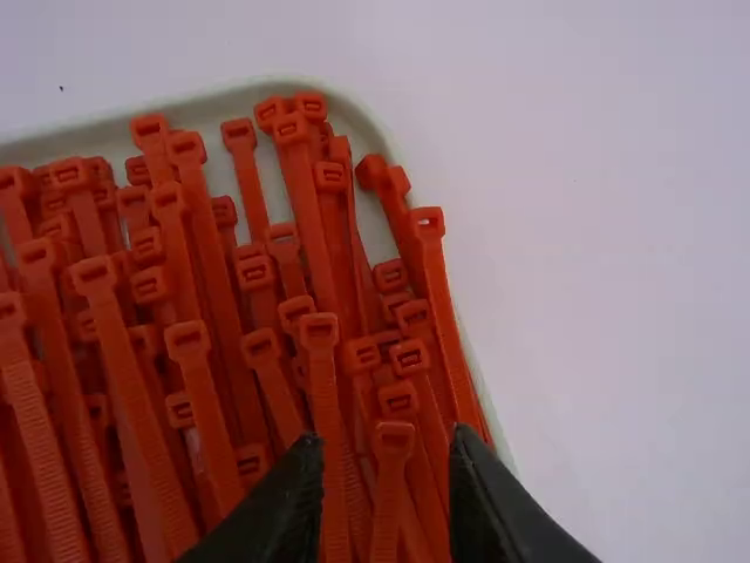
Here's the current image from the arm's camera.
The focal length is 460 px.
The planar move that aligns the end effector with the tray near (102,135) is three inches to the left and two inches up.
